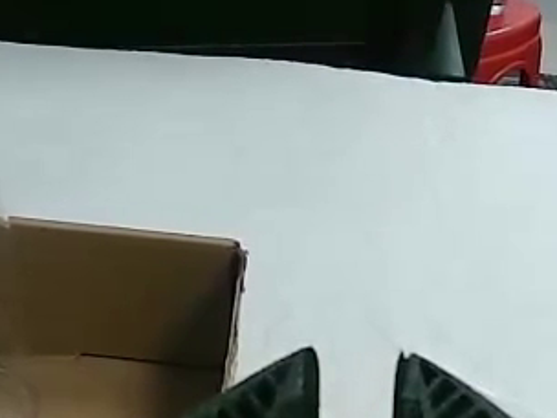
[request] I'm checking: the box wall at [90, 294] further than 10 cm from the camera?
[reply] yes
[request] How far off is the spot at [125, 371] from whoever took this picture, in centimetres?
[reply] I'd say 31.3 cm.
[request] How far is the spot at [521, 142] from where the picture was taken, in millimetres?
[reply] The depth is 449 mm.
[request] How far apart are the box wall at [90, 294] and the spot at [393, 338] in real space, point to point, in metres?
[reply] About 0.118 m.
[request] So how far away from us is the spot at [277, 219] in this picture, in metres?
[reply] The spot at [277, 219] sits about 0.393 m away.
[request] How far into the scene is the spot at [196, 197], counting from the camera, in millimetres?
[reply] The depth is 407 mm.
